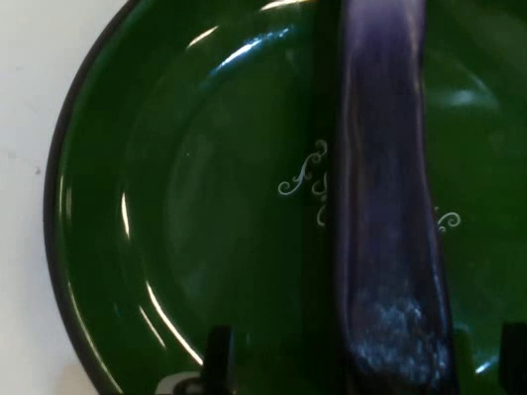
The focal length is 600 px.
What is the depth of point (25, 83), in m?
0.26
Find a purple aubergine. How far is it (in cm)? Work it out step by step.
Location: (390, 289)
Edge pixels: (334, 221), (433, 212)
Size in the image = sqrt((433 - 334)**2 + (221 - 212)**2) = 99 px
True size ~ 3.3 cm
Depth = focal length * true size / size in the image = 600 * 3.3 / 99 = 20.0 cm
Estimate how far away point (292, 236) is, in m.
0.23
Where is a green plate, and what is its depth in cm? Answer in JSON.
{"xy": [186, 197], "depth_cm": 23.7}
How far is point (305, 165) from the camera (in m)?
0.24
